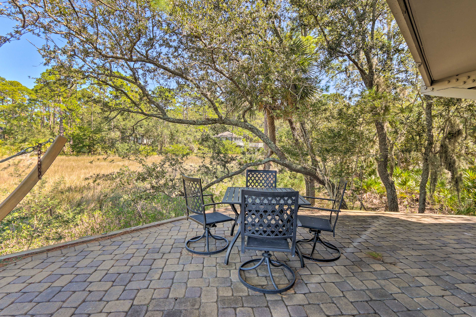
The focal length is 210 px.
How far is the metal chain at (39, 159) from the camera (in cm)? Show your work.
Opposite edges: (39, 143), (39, 179)
Physical span ≈ 39.5 cm
Span in the image = 179 - 143 = 36 px
Distance = focal length · physical span / span in the image = 210 · 39.5 / 36 = 230.4 cm
